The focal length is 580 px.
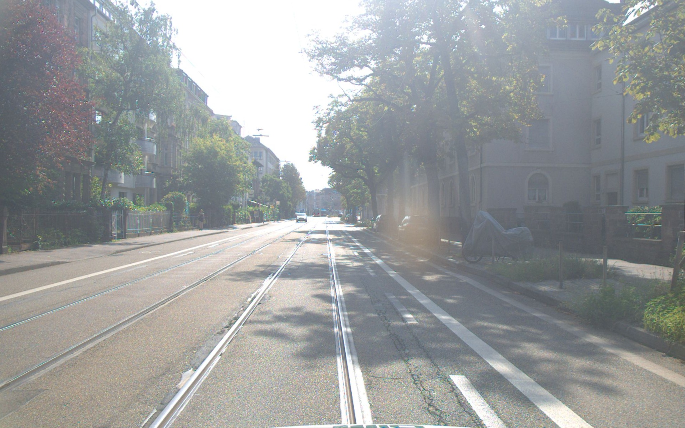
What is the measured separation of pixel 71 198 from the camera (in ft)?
112

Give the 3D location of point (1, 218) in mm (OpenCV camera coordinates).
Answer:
(-11523, 252, 19174)

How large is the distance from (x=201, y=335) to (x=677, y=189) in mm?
24381

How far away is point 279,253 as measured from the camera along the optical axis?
855 inches

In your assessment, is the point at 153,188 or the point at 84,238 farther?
the point at 153,188

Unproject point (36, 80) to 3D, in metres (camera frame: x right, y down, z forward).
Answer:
(-9.82, -3.92, 18.13)

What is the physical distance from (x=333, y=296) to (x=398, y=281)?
2847 mm

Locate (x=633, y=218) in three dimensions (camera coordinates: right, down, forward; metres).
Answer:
(9.06, 0.23, 18.26)

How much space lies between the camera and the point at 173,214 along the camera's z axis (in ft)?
136

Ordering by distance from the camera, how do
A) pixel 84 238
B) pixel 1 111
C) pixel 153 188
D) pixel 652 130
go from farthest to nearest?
1. pixel 153 188
2. pixel 84 238
3. pixel 1 111
4. pixel 652 130

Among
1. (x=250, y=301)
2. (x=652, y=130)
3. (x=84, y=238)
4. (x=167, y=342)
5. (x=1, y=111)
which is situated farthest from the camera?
(x=84, y=238)

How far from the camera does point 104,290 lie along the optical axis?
11086 millimetres

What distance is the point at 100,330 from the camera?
24.7 feet

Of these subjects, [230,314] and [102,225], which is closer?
[230,314]

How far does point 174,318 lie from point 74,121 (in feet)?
39.3

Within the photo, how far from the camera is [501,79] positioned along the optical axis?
22.7 meters

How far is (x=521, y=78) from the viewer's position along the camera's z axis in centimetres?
2224

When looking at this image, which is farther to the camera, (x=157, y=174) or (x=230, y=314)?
(x=157, y=174)

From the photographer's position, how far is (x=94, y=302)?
9750mm

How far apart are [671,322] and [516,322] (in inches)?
84.2

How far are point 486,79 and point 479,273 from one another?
922cm

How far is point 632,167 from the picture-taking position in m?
28.7

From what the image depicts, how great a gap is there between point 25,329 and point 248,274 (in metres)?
7.04
